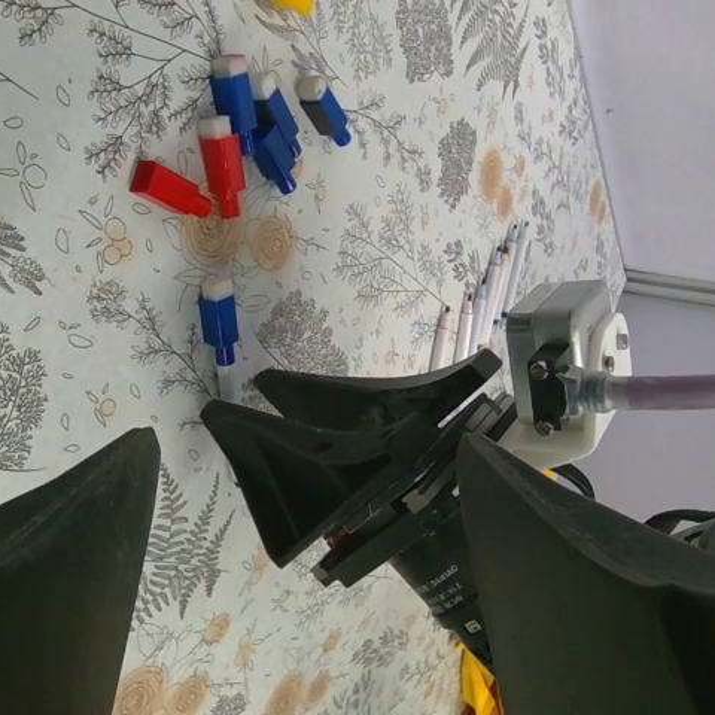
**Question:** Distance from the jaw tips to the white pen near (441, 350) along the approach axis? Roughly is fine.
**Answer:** 244 mm

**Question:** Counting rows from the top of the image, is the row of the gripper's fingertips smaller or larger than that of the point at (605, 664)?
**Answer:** Smaller

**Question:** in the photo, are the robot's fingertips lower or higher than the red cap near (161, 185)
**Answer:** Lower

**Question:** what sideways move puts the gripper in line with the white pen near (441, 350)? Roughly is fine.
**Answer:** 95 mm to the right

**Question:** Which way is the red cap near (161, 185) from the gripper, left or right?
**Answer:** Left

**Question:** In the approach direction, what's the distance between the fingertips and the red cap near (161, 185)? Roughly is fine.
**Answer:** 129 mm

